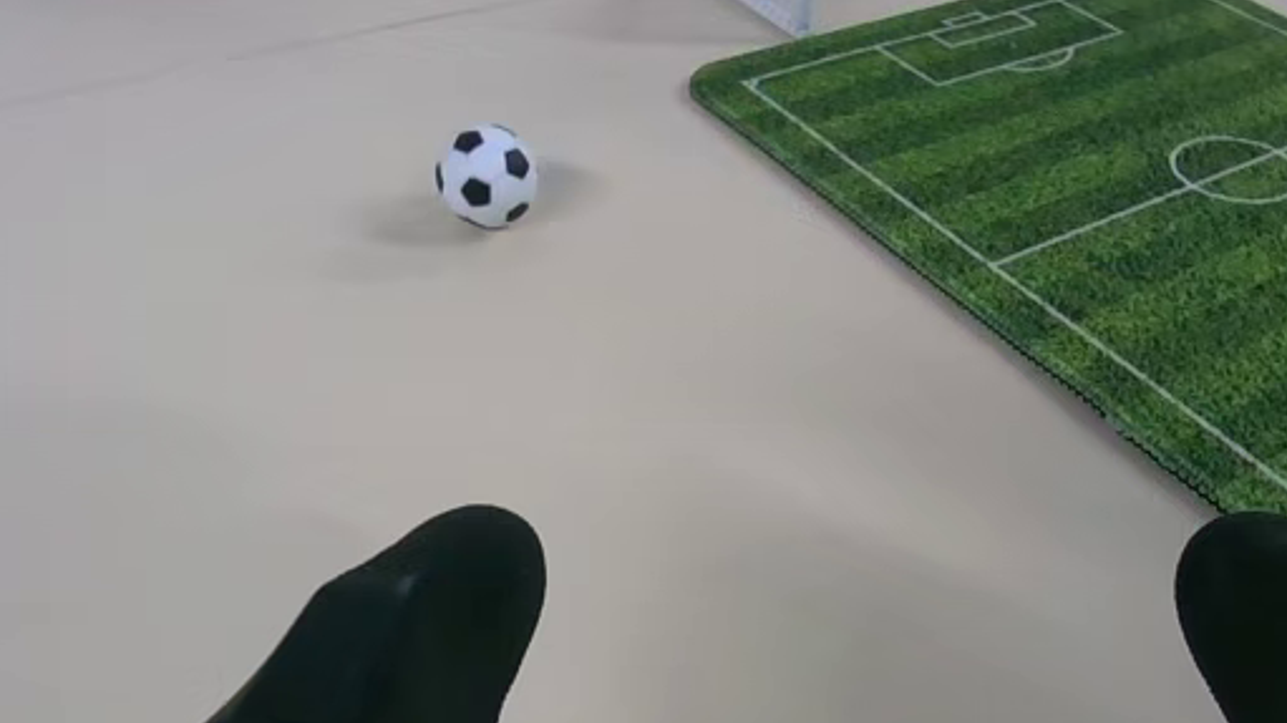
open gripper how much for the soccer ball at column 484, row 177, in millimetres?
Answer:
22 mm.
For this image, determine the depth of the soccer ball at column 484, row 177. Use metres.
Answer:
0.233 m.
